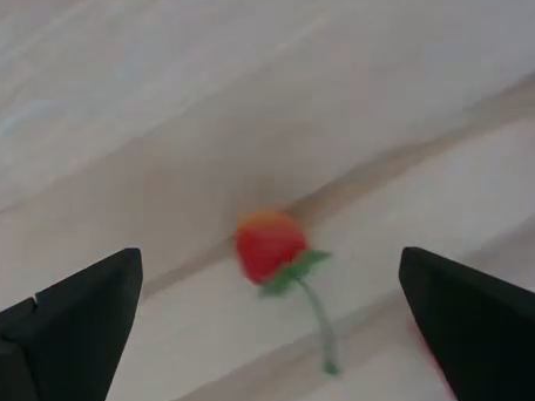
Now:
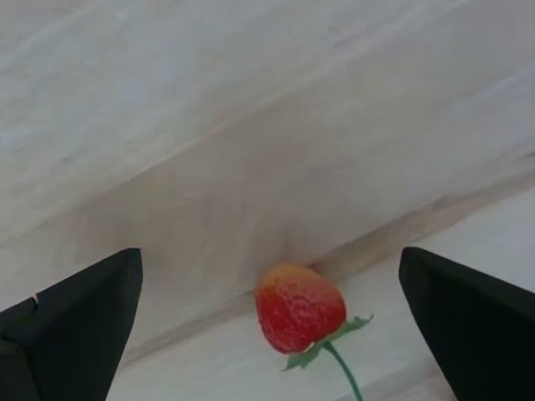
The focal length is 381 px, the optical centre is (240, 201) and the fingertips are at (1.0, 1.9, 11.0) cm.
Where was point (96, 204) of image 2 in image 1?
[102, 164]
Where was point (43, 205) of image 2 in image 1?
[58, 167]
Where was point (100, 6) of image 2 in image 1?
[97, 0]
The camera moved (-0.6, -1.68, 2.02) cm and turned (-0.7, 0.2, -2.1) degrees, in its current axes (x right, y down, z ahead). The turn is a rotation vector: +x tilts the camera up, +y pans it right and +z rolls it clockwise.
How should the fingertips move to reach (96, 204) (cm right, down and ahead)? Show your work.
In image 1: (102, 164)
Lens distortion: small
Corrected for the turn = (102, 164) rotated by (0.7, -0.2, 2.1) degrees = (102, 154)
Disparity in y = 154 - 204 = -50 px
Pixels from centre = 154 - 201 = -47 px
Depth = (focal length * move down - pixels from centre * move ahead) / disparity = (381 * (-1.68) - (-47) * 2.02) / (-50) = (-640.08 - (-94.94)) / (-50) = -545.14 / (-50) = 10.9 cm
Right of the camera = (x - centre x) * depth / focal length = (96 - 240) * 10.9 / 381 = -4.1 cm
Down from the camera = (y - centre y) * depth / focal length = (204 - 201) * 10.9 / 381 = 0.1 cm
From the fingertips = (right, down, depth) - fingertips = (-4.1, 0.1, 10.9) - (1.0, 1.9, 11.0) = (-5.1, -1.8, -0.1) cm
If I closed now, would that point be between the fingertips? no
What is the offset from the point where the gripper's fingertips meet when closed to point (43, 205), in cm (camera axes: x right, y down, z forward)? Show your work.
In image 1: (58, 167)
Lens distortion: small
Corrected for the turn = (58, 167) rotated by (0.7, -0.2, 2.1) degrees = (58, 156)
Disparity in y = 156 - 205 = -49 px
Pixels from centre = 156 - 201 = -45 px
Depth = (focal length * move down - pixels from centre * move ahead) / disparity = (381 * (-1.68) - (-45) * 2.02) / (-49) = (-640.08 - (-90.9)) / (-49) = -549.18 / (-49) = 11.2 cm
Right of the camera = (x - centre x) * depth / focal length = (43 - 240) * 11.2 / 381 = -5.8 cm
Down from the camera = (y - centre y) * depth / focal length = (205 - 201) * 11.2 / 381 = 0.1 cm
From the fingertips = (right, down, depth) - fingertips = (-5.8, 0.1, 11.2) - (1.0, 1.9, 11.0) = (-6.8, -1.8, 0.2) cm
If I closed now, would that point be between the fingertips? no
